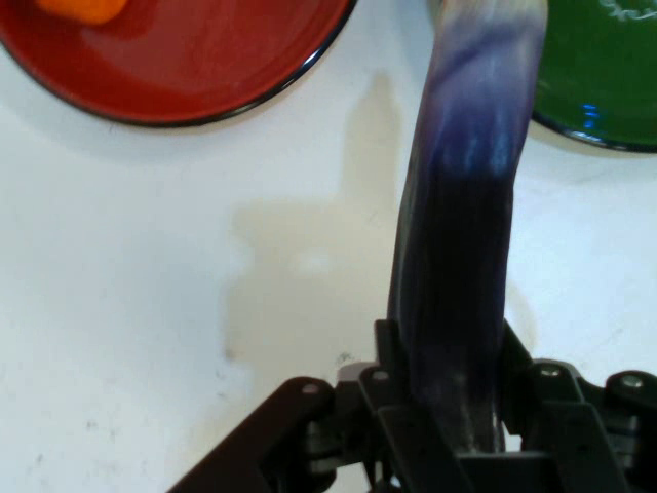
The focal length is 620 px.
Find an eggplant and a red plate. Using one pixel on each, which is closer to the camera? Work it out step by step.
Eggplant: pixel (468, 248), depth: about 16.0 cm
Red plate: pixel (205, 72), depth: about 38.4 cm
Comparison: 16.0 < 38.4
Closer to the camera: eggplant
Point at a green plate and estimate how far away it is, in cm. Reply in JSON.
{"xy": [605, 83], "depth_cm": 35.3}
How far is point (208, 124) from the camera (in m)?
0.39
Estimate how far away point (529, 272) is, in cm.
36.6
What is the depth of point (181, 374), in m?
0.39
